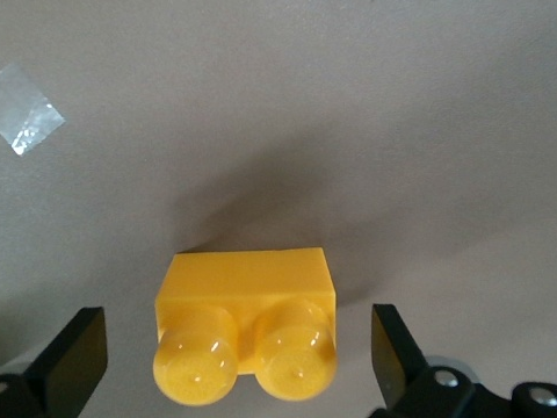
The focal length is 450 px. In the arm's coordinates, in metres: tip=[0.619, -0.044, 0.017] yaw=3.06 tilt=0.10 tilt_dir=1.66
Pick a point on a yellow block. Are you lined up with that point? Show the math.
Yellow block: pixel (245, 326)
Where the gripper would land: (241, 314)
Gap right in the picture ≈ 0.002 m
Gap up in the picture ≈ 0.001 m
Picture right, in the arm's axes = (cos(yaw), sin(yaw)) = (cos(3.06), sin(3.06)) = (-0.997, 0.082)
Picture up, in the arm's axes = (-sin(yaw), cos(yaw)) = (-0.082, -0.997)
Move = gap right * picture right + gap up * picture up = 0.002 * (-0.997, 0.082) + 0.001 * (-0.082, -0.997) = (-0.002, -0.001) m
Goal = tip + move = (0.619, -0.044) + (-0.002, -0.001) = (0.617, -0.045) m
Distance to move = sqrt((-0.002)^2 + (-0.001)^2) = 0.002 m
Lined up (within 0.02 m)? 0.002 < 0.02, so yes
